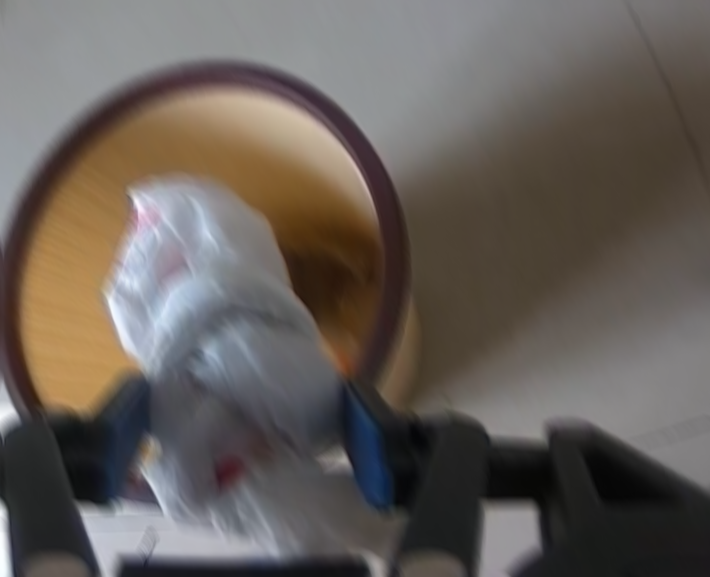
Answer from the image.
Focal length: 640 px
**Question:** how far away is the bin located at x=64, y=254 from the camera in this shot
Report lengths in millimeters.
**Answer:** 390 millimeters

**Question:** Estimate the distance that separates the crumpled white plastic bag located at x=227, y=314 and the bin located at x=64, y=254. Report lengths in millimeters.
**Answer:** 305 millimeters

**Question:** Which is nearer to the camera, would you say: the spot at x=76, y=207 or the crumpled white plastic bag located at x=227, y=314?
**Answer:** the crumpled white plastic bag located at x=227, y=314

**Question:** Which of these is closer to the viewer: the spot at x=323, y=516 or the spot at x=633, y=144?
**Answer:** the spot at x=323, y=516

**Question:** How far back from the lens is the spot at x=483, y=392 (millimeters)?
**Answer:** 517 millimeters

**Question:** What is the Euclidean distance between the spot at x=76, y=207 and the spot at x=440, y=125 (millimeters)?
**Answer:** 337 millimeters

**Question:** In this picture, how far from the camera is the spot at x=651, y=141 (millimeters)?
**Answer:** 524 millimeters

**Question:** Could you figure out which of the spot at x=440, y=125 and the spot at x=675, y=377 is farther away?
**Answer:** the spot at x=440, y=125

